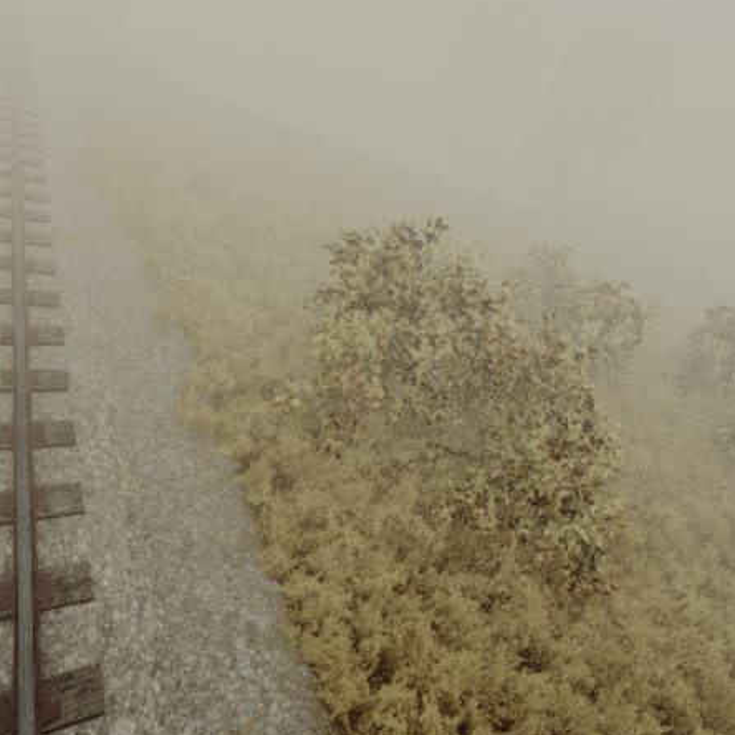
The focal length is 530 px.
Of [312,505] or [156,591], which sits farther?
[312,505]

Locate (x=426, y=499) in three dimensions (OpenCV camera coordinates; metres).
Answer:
(0.89, 1.96, 7.63)

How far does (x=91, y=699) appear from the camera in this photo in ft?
13.5

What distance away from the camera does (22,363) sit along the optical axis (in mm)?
6932

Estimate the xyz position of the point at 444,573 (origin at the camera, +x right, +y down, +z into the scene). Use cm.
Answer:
(100, 264, 649)

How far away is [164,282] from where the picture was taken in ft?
36.1

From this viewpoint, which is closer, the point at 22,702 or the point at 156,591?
the point at 22,702

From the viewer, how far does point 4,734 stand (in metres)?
3.82

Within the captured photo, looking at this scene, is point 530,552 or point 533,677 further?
point 530,552

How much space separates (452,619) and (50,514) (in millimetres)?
4451

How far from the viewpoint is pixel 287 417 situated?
27.5 feet

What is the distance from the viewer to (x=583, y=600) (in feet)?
22.6

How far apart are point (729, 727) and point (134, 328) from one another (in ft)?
32.5

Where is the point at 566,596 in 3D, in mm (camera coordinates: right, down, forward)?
(2653, 3044, 6540)

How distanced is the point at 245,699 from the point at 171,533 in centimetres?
197

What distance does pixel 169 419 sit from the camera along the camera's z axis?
7351 mm

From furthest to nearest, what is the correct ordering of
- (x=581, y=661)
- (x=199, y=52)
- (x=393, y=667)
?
(x=199, y=52), (x=581, y=661), (x=393, y=667)

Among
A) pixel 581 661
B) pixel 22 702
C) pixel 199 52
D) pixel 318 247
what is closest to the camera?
pixel 22 702
